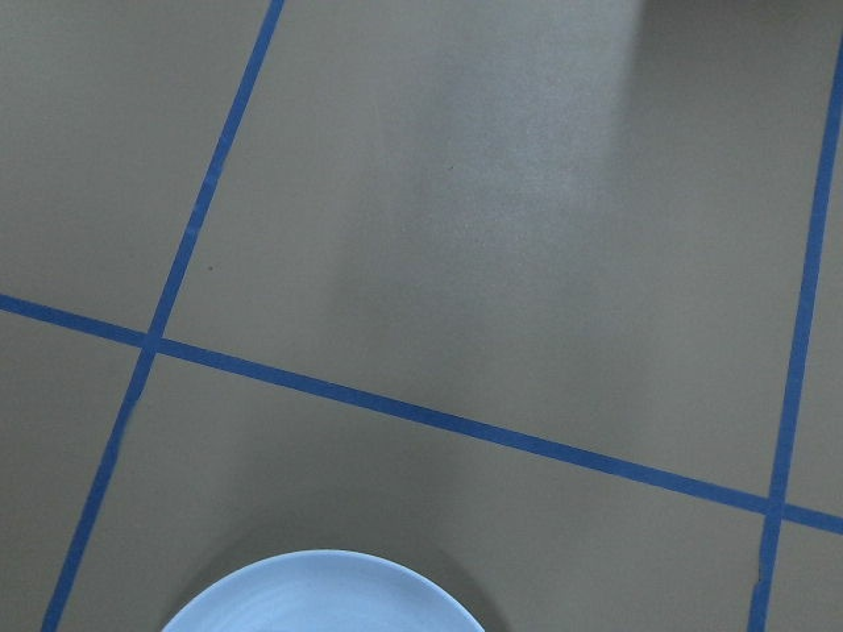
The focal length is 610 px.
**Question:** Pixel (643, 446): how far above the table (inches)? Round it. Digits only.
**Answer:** 0

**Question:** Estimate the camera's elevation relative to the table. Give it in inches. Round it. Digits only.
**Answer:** 15

